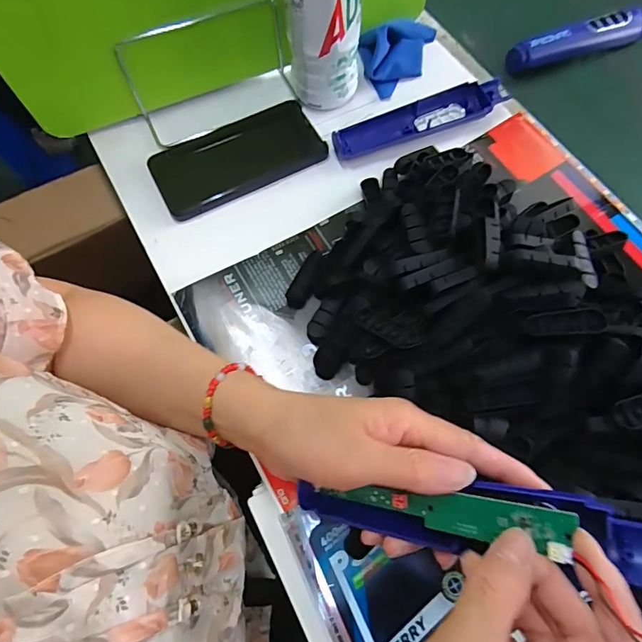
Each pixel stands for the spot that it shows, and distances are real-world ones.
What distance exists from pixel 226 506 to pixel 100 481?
116 millimetres

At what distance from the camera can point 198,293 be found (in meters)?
0.37

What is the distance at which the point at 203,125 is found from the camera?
434mm

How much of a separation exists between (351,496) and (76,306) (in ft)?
0.75

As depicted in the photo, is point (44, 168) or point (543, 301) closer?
point (543, 301)

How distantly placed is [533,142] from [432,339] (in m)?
0.24

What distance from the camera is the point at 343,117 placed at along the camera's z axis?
454 mm

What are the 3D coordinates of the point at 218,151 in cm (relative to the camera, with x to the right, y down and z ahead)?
(-11.8, -19.6, 51.8)

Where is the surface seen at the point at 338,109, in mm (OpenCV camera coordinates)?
(18, -214, 449)

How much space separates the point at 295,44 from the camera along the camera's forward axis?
397 mm

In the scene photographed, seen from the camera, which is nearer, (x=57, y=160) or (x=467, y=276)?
(x=467, y=276)

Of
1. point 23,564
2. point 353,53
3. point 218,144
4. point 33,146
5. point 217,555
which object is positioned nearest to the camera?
point 23,564

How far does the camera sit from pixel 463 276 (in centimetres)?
30.7

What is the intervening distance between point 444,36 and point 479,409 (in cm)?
42.3

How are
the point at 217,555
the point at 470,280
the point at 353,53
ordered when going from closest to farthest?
the point at 217,555, the point at 470,280, the point at 353,53

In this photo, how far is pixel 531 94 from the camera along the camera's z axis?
0.48 m

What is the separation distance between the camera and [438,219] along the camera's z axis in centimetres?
32.5

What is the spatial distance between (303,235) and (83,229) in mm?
751

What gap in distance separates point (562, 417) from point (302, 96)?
368 millimetres

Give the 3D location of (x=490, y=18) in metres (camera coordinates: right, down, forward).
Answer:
(0.216, -0.384, 0.560)

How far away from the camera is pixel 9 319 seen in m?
0.27

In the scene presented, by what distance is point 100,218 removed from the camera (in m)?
0.96
